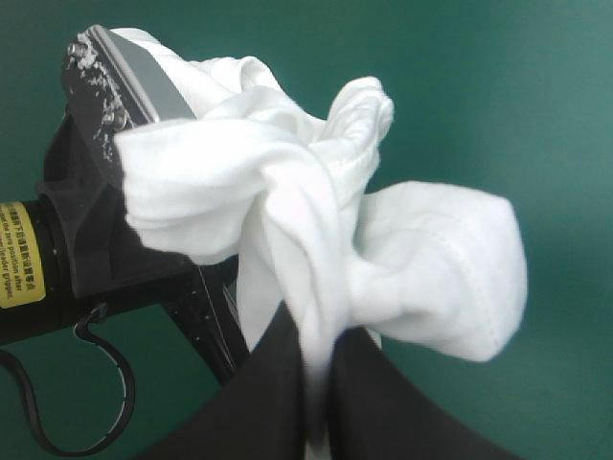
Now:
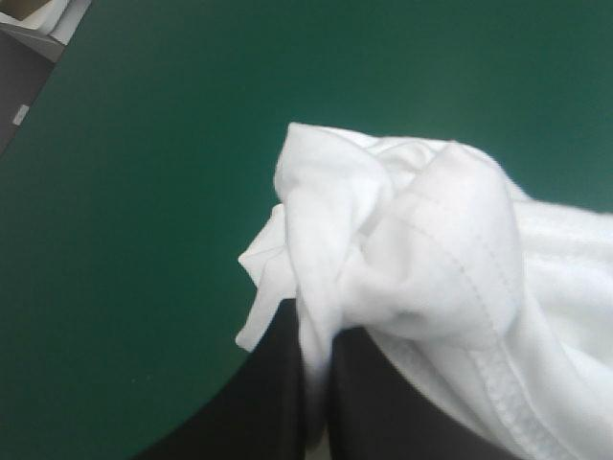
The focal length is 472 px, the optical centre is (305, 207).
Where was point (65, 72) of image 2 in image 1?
out of view
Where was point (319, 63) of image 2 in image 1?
out of view
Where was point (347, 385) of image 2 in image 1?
on the gripper
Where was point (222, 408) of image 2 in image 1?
on the gripper
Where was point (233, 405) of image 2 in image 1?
on the gripper
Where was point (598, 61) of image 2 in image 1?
out of view
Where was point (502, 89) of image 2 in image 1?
out of view
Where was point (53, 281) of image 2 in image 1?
out of view
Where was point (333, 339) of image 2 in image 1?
on the gripper
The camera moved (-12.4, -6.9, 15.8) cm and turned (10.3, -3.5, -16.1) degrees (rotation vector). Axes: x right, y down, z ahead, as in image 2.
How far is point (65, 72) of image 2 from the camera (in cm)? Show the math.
Same point in image 1: out of view, so can't triangulate
Depth by eye ≈ 47.5 cm
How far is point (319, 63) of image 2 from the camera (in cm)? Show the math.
Same point in image 1: out of view, so can't triangulate
Depth by eye ≈ 31.4 cm
